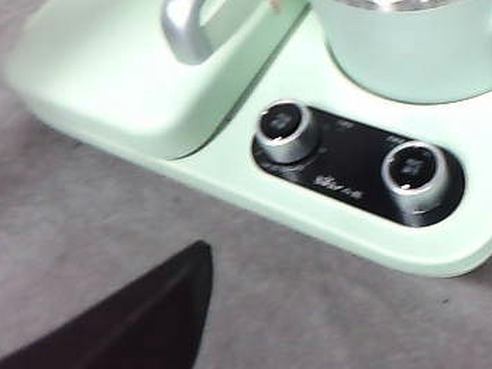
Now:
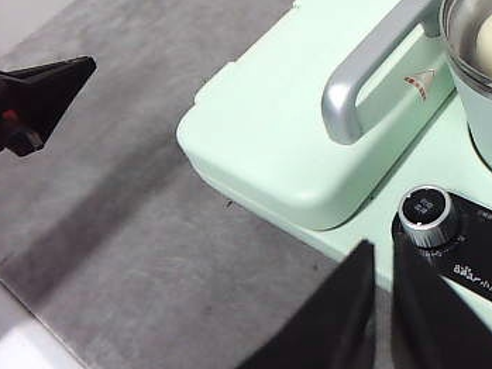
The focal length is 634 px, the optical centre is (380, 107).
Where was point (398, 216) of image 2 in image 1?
[256, 134]
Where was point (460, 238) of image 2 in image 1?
[321, 150]
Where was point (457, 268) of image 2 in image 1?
[320, 179]
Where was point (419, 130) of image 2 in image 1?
[274, 45]
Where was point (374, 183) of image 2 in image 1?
[229, 104]
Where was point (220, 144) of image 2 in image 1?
[53, 77]
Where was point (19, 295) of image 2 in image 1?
out of view
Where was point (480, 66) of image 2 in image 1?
out of view
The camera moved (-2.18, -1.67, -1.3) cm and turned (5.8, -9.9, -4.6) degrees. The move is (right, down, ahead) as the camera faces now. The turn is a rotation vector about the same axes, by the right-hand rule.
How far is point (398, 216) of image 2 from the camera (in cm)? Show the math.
Match in image 1: (256, 134)
Lens distortion: small
Corrected for the turn = (256, 134) rotated by (-5.8, 9.9, 4.6) degrees = (362, 192)
Parallax in x = 362 - 398 = -36 px
Pixels from centre = 362 - 380 = -18 px
Depth = (focal length * move right - pixels from centre * move ahead) / parallax = (634 * (-2.18) - (-18) * (-1.3)) / (-36) = (-1382.12 - 23.4) / (-36) = -1405.52 / (-36) = 39.0 cm
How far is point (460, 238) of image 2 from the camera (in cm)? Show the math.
Match in image 1: (321, 150)
Lens distortion: small
Corrected for the turn = (321, 150) rotated by (-5.8, 9.9, 4.6) degrees = (425, 215)
Parallax in x = 425 - 460 = -35 px
Pixels from centre = 425 - 380 = 45 px
Depth = (focal length * move right - pixels from centre * move ahead) / parallax = (634 * (-2.18) - 45 * (-1.3)) / (-35) = (-1382.12 - (-58.5)) / (-35) = -1323.62 / (-35) = 37.8 cm
